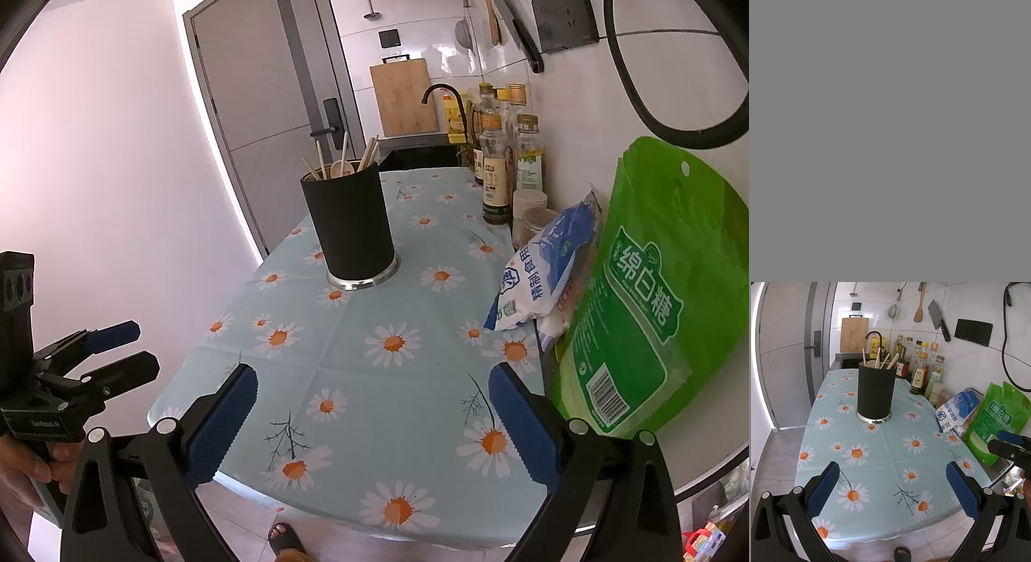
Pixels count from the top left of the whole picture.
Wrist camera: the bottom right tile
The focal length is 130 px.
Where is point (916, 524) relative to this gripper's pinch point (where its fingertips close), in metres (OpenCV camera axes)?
(0.042, 0.145, 0.054)

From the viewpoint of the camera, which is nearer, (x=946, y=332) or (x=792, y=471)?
(x=946, y=332)

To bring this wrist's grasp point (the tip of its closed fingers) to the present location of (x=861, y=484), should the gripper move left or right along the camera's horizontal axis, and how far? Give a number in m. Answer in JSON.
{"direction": "left", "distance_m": 0.061}

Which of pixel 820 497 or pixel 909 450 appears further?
pixel 909 450

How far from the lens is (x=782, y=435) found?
1.336 meters

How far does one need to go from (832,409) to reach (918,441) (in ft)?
0.997

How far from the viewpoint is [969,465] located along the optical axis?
304 millimetres

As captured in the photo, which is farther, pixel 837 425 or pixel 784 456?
pixel 784 456

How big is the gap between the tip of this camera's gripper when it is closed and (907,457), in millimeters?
189

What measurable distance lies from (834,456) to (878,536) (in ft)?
0.649

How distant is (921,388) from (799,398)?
1389 mm

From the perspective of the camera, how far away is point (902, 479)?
261mm

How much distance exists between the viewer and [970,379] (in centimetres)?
40.0

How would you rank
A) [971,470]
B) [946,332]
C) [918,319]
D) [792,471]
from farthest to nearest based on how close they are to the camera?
[792,471] → [918,319] → [946,332] → [971,470]

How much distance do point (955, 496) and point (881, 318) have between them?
1.422m

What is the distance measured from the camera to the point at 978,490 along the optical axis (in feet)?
0.197

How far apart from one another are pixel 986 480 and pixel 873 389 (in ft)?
1.293

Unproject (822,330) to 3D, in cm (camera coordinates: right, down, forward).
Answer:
(-65.8, -88.0, 92.6)

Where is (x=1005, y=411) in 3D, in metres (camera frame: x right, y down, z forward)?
(0.301, -0.030, 0.255)

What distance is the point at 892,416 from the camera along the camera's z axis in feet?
1.451

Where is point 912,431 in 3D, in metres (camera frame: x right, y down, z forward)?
(0.062, 0.029, 0.390)

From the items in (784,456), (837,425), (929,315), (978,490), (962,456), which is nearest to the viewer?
(978,490)

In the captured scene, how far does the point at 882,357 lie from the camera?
114.5 cm

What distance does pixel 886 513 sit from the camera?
196 millimetres

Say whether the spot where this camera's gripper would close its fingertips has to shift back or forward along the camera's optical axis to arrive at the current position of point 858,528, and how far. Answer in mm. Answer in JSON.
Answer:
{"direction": "forward", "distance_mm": 37}

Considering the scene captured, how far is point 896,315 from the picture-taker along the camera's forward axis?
937mm

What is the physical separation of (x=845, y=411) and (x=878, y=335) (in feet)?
3.353
